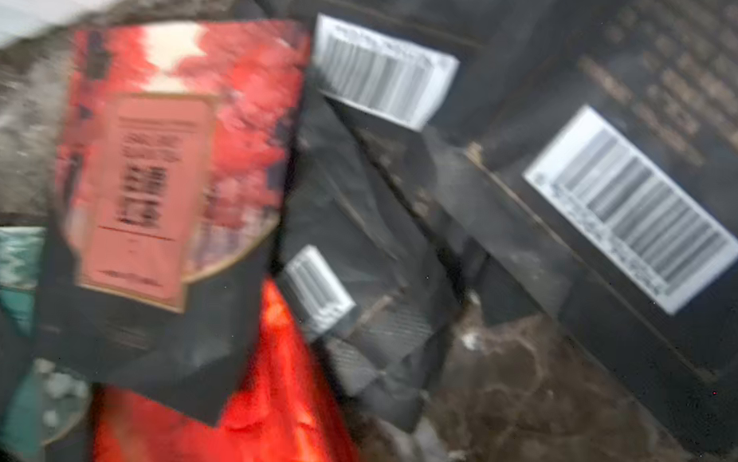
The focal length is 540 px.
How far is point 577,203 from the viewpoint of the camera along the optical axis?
0.341ft

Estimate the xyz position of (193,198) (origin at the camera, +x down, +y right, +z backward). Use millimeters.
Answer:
(-7, -43, -127)

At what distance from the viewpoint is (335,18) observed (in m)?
0.126

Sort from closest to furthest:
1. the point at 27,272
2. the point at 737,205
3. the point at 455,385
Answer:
the point at 737,205 < the point at 455,385 < the point at 27,272

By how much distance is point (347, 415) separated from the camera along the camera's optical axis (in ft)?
0.413

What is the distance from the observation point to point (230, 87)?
12.7 cm

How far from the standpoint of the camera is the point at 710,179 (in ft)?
0.323

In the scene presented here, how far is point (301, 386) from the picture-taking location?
0.116m

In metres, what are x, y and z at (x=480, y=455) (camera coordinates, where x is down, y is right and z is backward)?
(0.044, 0.023, -0.115)

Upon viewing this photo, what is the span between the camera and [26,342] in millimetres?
148

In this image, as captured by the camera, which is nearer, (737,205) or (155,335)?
(737,205)

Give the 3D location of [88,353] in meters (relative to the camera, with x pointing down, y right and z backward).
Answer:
(0.030, -0.074, -0.135)

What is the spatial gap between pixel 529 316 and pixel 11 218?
0.164 metres

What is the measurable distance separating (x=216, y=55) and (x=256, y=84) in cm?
1.5

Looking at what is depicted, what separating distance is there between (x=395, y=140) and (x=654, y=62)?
0.161 ft

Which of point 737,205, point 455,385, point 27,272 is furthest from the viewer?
point 27,272

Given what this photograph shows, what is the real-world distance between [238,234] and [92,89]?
65 mm

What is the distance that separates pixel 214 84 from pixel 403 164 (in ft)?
0.167

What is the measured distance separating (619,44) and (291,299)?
0.264ft

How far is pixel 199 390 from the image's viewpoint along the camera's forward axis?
4.77 inches

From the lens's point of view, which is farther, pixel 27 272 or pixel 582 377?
pixel 27 272

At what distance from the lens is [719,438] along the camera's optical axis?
99 mm

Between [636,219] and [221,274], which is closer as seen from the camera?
[636,219]
